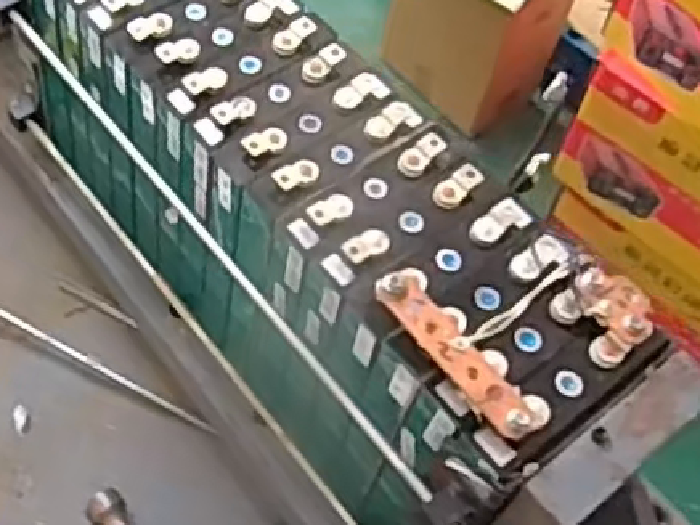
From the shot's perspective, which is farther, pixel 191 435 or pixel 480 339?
pixel 191 435

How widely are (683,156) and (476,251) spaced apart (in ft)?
2.899

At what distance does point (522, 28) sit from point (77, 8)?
117.4 centimetres

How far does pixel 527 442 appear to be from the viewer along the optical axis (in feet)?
1.779

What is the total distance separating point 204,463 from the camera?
31.96 inches

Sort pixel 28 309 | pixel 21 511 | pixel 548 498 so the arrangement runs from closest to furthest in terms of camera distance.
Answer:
pixel 548 498
pixel 21 511
pixel 28 309

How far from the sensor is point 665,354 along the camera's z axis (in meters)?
0.583

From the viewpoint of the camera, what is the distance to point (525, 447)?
0.542 metres

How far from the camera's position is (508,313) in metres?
0.565

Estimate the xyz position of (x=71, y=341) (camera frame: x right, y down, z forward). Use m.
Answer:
(-0.238, 0.067, 0.848)

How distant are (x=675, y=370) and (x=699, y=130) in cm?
84.4

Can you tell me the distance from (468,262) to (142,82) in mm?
243

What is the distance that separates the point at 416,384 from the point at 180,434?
0.319m

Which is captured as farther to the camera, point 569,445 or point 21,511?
point 21,511

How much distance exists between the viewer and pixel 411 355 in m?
0.556

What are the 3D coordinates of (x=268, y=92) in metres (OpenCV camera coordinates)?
(-0.053, -0.111, 0.641)

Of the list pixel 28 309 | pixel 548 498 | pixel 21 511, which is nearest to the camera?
pixel 548 498

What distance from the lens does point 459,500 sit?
1.849ft

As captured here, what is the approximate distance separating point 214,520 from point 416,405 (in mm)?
282

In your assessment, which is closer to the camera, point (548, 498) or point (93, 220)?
point (548, 498)

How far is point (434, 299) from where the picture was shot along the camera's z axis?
1.891 ft

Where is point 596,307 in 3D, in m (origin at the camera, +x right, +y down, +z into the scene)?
(0.134, 0.022, 0.578)

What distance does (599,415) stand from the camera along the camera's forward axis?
1.824 feet
